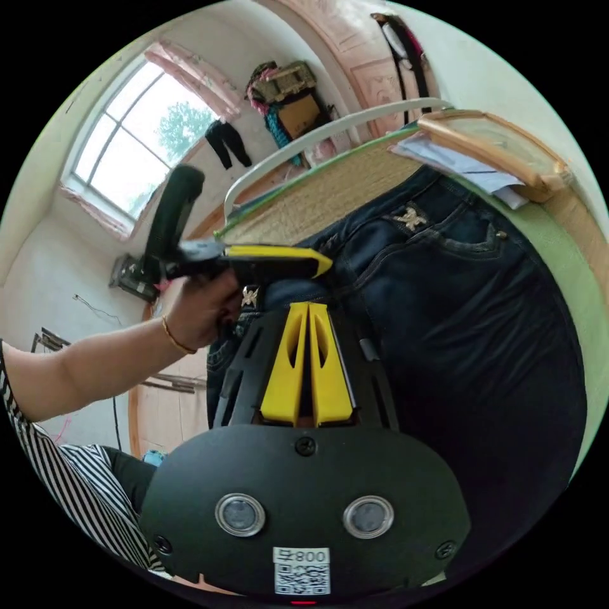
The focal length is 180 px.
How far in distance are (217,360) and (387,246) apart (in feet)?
1.277

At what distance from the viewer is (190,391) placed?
1.241 m

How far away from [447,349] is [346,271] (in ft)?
0.642

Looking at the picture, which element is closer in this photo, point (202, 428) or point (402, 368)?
point (402, 368)

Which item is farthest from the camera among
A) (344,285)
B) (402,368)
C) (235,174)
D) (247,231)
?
(235,174)

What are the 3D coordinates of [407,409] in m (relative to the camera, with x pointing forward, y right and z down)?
(0.175, 0.122, 0.122)

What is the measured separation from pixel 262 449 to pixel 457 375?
0.764 feet

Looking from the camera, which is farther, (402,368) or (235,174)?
(235,174)

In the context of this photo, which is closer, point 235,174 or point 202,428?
point 202,428

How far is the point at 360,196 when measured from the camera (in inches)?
14.83

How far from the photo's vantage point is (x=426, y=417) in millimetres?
157

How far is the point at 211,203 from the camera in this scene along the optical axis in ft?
8.654

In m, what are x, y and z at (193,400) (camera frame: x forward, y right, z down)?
(1.291, -1.038, 0.832)

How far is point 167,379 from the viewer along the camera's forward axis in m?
1.057

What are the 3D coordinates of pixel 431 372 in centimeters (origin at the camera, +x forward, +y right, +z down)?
(17.8, 15.2, 7.7)

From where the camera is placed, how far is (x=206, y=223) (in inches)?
111.68

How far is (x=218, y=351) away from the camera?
0.344m

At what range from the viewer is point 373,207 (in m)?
0.306

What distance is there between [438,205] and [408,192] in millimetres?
70

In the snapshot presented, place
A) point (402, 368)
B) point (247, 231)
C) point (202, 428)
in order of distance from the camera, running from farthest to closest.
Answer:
point (202, 428), point (247, 231), point (402, 368)

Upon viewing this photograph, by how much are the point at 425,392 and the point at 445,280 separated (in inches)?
6.32

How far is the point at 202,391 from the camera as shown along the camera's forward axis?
128.1 centimetres

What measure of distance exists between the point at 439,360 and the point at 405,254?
0.533ft
